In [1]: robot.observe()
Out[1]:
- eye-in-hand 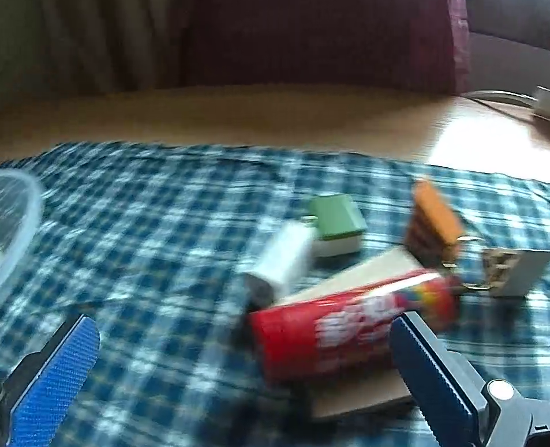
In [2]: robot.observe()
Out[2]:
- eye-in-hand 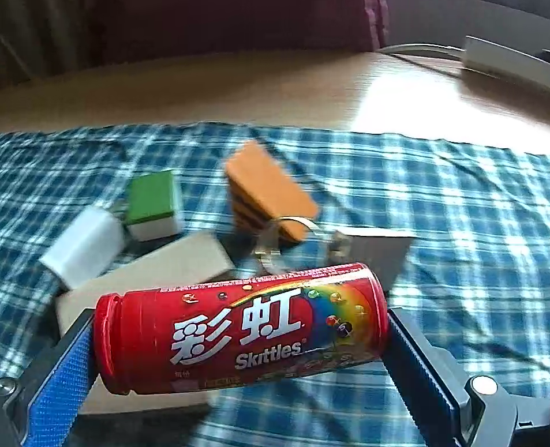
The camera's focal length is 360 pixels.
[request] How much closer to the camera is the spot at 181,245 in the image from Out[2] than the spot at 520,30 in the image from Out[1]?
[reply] 0.303 m
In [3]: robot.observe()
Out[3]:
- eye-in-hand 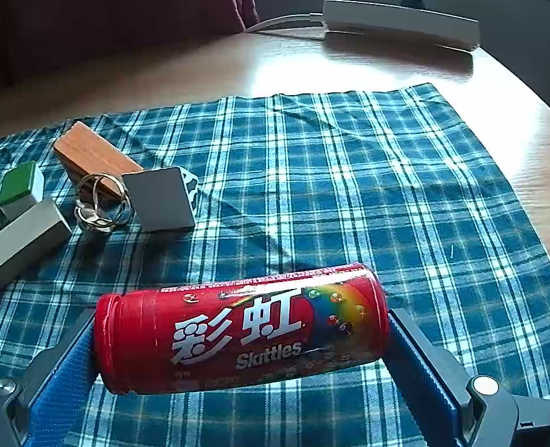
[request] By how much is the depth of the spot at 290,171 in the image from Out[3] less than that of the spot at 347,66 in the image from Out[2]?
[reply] 0.144 m
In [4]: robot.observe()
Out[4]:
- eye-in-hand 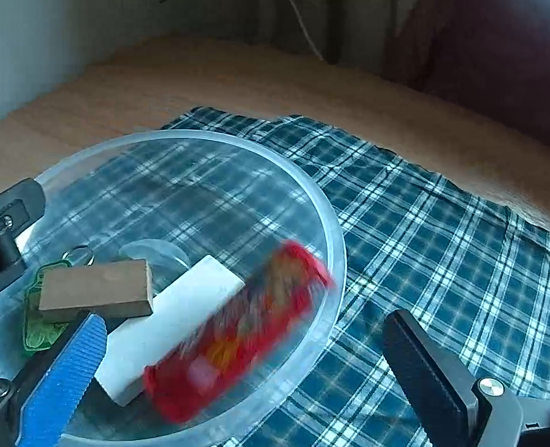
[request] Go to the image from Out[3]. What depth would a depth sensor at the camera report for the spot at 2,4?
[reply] Around 0.372 m
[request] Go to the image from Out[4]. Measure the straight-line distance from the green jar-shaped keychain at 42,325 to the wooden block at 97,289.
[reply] Around 0.041 m
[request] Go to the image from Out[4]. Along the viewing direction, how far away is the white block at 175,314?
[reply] Around 0.169 m
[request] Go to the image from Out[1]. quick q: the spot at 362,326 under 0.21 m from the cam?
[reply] Yes
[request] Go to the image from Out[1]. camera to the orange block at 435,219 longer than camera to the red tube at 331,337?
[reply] Yes
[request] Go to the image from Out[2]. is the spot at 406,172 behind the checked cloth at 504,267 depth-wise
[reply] Yes
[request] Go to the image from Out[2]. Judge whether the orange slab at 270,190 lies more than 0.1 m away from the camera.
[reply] Yes
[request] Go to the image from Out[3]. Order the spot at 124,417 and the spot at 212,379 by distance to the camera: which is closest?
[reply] The spot at 212,379
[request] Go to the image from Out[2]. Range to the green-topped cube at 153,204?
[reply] Around 0.194 m
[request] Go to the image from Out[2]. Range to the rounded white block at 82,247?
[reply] Around 0.161 m
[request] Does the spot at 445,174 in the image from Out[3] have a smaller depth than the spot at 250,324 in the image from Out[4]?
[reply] No
